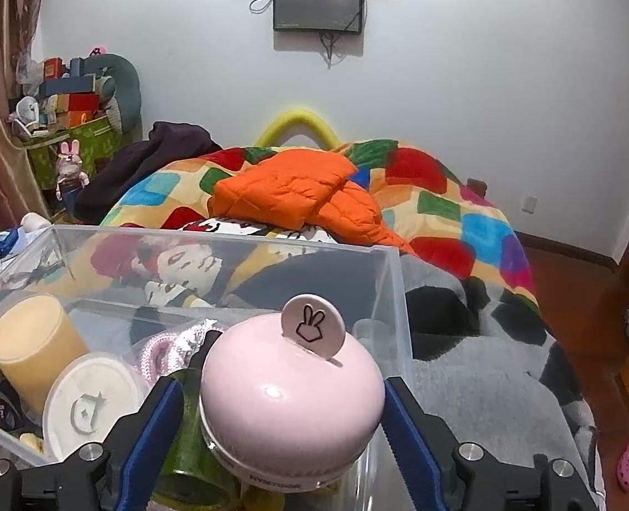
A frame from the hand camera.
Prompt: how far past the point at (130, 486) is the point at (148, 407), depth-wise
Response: 2.9 cm

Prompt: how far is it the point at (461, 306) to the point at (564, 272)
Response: 175.1 cm

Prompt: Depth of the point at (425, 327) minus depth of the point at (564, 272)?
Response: -125.2 cm

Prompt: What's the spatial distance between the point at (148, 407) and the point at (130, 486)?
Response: 3.1 cm

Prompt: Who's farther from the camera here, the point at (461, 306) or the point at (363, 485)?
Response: the point at (461, 306)

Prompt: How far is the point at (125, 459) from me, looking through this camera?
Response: 6.2 cm

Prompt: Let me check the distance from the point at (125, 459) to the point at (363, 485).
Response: 12.6 cm

